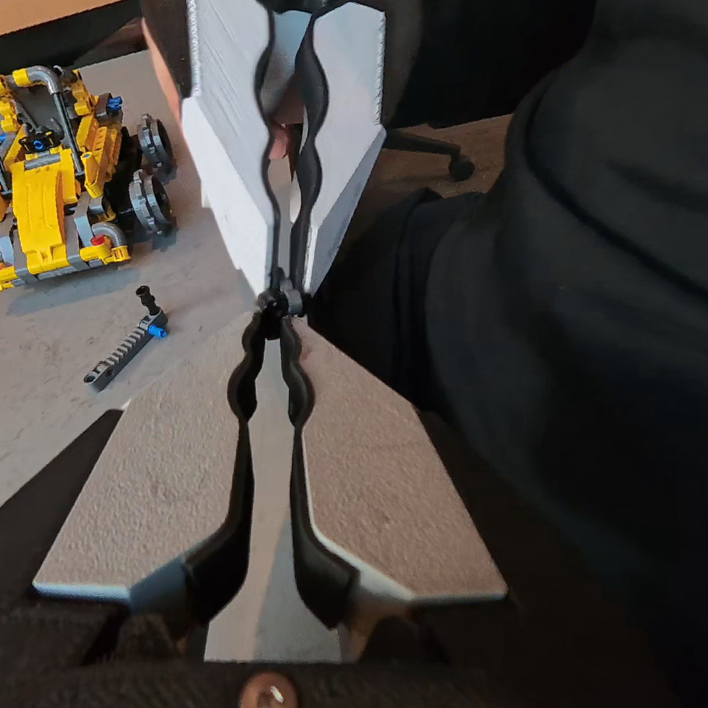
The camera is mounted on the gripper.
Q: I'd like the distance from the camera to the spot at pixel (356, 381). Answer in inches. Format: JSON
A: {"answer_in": 4}
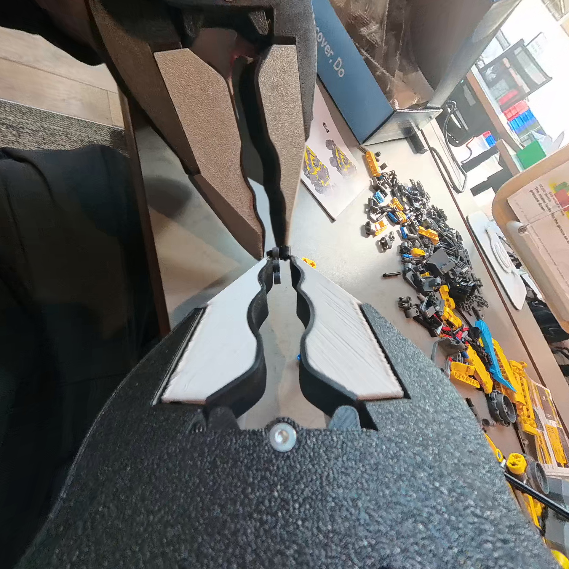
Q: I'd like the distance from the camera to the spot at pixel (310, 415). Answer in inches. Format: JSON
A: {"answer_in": 6}
